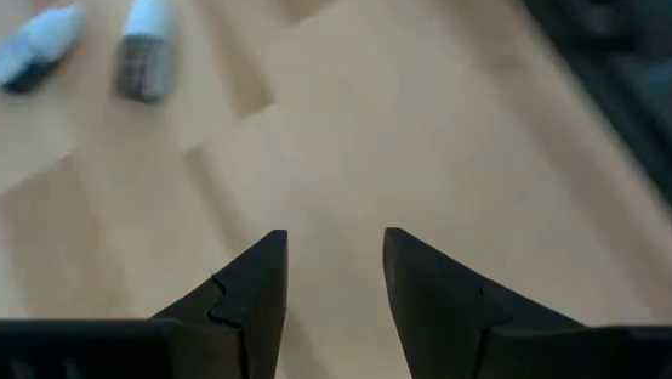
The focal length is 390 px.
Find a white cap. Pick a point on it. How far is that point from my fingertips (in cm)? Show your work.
Where the fingertips would meet: pixel (338, 249), depth ≈ 11.0 cm
White cap: pixel (149, 20), depth ≈ 15.5 cm
Forward = object depth - fingertip depth = 15.5 - 11.0 = 4.5 cm
Right of the fingertips ≈ -7.1 cm
Down from the fingertips ≈ -8.3 cm
Straight-line distance = sqrt(forward^2 + right^2 + down^2) = sqrt(4.5^2 + (-7.1)^2 + (-8.3)^2) = 11.8 cm
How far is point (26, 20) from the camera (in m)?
0.18
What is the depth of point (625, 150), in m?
0.13
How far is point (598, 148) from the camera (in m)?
0.14
